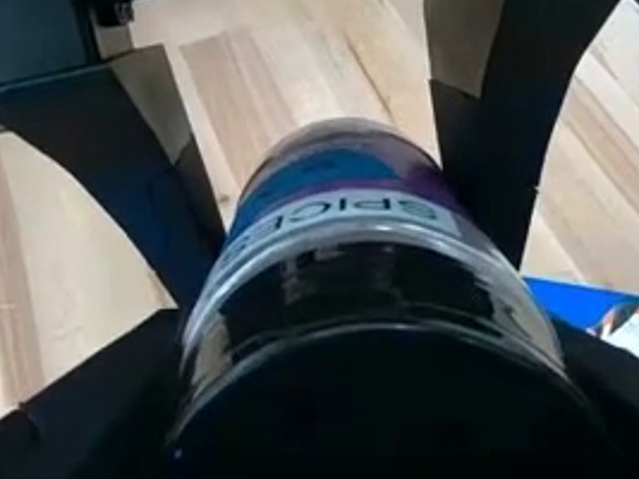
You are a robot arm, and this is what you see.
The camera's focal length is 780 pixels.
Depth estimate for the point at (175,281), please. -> Its depth is about 13.9 centimeters.
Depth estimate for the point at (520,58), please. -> Its depth is about 12.5 centimeters.
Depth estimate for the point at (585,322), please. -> Its depth is about 30.7 centimeters.
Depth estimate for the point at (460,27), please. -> Its depth is about 13.7 centimeters.
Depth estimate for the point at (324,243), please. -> Its depth is about 8.5 centimeters.
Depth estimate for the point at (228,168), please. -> Its depth is about 40.8 centimeters.
